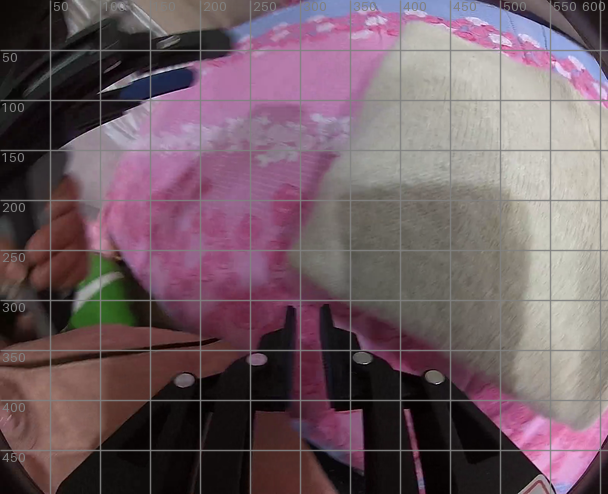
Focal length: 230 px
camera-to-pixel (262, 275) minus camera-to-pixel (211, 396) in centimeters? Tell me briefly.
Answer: Behind pixel (211, 396), at a greater camera distance, sits pixel (262, 275), by 14.6cm.
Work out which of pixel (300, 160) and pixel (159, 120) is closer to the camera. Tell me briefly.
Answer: Pixel (300, 160) and pixel (159, 120) differ in depth, and the closer of them is pixel (300, 160).
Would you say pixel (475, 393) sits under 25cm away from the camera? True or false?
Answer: True
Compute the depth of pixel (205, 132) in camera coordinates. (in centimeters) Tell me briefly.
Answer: Pixel (205, 132) lies at roughly 31.2cm from the camera.
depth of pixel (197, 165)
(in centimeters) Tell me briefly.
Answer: From the viewpoint of this photo, pixel (197, 165) is 29.5cm away.
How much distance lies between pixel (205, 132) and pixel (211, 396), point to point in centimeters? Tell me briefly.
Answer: Pixel (205, 132) and pixel (211, 396) are 36.9cm apart.
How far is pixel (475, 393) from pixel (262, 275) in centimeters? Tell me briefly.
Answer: The distance of pixel (475, 393) from pixel (262, 275) is about 20.5cm.
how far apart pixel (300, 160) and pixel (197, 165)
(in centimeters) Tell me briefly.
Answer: The vector from pixel (300, 160) to pixel (197, 165) has a length of 17.6cm.
